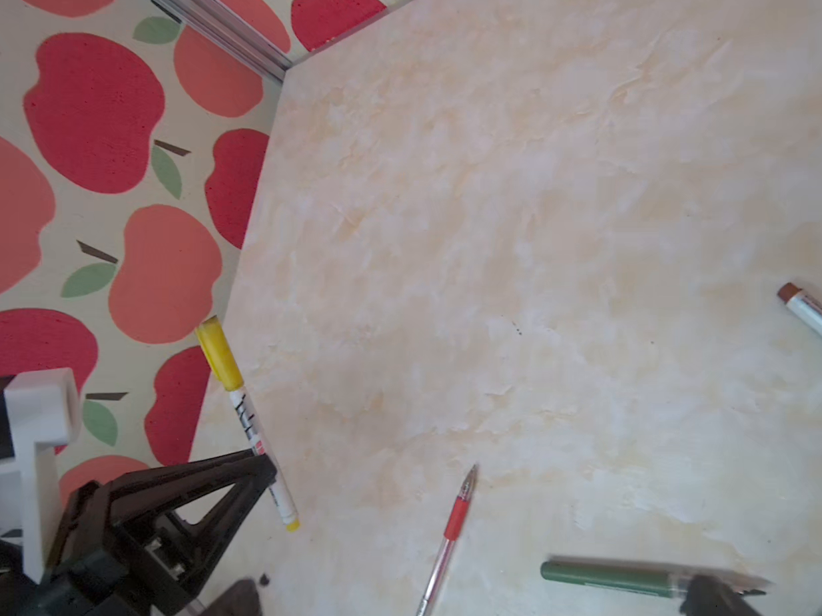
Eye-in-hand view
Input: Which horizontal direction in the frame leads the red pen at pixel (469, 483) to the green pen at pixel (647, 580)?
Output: right
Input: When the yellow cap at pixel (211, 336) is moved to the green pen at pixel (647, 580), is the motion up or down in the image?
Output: down
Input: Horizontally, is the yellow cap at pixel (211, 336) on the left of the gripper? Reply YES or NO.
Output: YES
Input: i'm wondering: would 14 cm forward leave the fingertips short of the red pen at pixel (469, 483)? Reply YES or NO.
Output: YES
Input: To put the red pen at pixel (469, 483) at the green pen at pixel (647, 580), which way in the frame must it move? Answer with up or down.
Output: down
